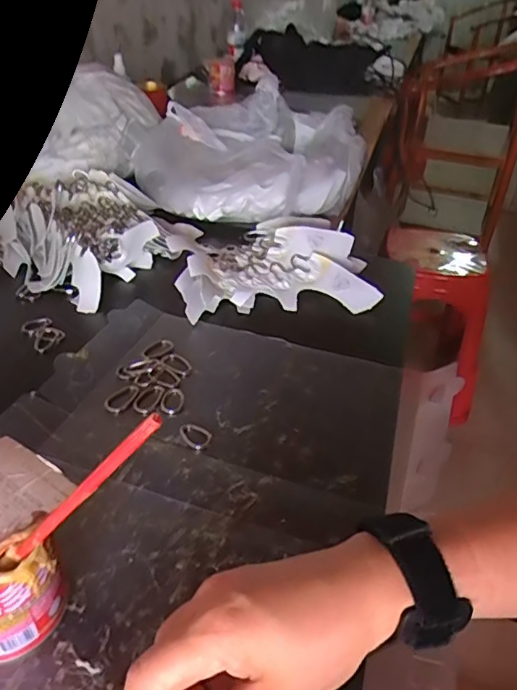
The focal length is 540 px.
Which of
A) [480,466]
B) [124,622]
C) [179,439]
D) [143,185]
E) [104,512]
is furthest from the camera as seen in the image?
[480,466]

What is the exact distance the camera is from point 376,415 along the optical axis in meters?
0.452

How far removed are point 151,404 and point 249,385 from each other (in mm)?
88

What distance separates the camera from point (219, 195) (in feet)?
2.385

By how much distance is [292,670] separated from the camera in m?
0.229

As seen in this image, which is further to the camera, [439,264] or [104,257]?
[439,264]

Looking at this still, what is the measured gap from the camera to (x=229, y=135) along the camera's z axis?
875 millimetres

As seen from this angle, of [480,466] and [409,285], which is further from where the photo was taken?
[480,466]

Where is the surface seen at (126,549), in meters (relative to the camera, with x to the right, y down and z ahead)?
(-0.085, 0.131, 0.344)

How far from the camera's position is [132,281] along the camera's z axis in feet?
2.073

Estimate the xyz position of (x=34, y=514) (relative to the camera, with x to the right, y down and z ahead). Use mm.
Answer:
(-117, 89, 281)

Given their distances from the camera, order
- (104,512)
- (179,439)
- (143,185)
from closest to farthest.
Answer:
(104,512), (179,439), (143,185)

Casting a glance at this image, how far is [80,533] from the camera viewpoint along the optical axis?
353 millimetres

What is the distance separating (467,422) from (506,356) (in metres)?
0.230

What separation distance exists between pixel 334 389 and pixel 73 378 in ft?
0.748

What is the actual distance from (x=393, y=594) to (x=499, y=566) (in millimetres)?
52

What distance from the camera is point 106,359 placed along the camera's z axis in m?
0.495

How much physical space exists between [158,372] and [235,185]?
34.1 centimetres

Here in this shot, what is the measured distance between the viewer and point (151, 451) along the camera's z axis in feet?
1.340

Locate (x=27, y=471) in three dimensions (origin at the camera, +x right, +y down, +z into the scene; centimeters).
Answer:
(-13.2, 7.2, 30.6)

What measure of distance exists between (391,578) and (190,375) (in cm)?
29.0

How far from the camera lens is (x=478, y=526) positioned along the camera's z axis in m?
0.256

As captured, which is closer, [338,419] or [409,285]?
[338,419]
